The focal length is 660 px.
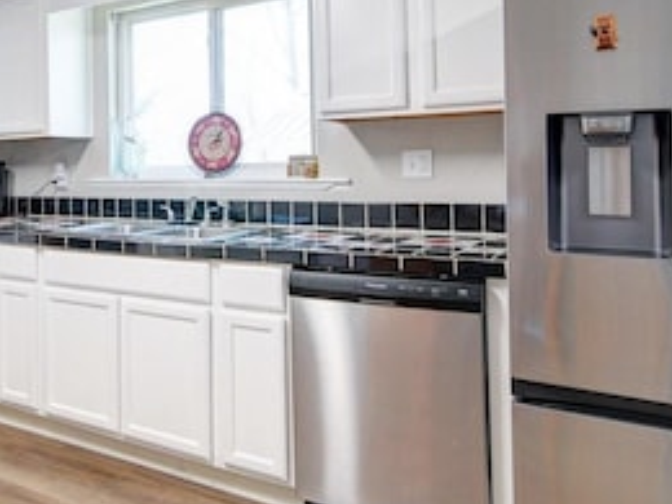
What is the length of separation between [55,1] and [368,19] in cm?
170

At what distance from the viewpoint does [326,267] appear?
88.4 inches

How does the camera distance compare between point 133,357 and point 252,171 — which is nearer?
point 133,357

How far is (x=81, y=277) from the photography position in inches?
104

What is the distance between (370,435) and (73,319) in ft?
4.28

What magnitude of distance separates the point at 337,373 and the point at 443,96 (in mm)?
1002

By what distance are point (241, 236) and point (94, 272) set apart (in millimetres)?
628

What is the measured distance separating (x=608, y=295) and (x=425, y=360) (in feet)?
2.11

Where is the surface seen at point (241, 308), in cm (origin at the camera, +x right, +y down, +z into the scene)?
(-35, 19, 238)

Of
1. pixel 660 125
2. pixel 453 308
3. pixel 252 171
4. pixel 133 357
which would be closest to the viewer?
pixel 660 125

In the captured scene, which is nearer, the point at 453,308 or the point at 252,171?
the point at 453,308

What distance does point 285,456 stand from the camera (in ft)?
7.88

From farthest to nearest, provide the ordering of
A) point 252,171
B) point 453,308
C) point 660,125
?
point 252,171, point 453,308, point 660,125

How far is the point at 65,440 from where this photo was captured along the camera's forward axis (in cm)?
291

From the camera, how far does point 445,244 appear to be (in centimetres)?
240

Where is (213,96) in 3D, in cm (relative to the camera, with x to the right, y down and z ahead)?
(-61, -76, 312)

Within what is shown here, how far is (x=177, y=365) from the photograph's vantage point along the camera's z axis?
8.23 feet

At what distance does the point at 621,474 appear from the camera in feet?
5.55

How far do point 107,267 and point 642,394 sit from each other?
72.2 inches

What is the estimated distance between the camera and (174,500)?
8.25 feet

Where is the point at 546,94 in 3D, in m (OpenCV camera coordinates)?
(0.47, -0.38, 1.64)

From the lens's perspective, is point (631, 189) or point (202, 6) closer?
point (631, 189)

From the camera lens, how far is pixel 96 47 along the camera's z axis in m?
3.30
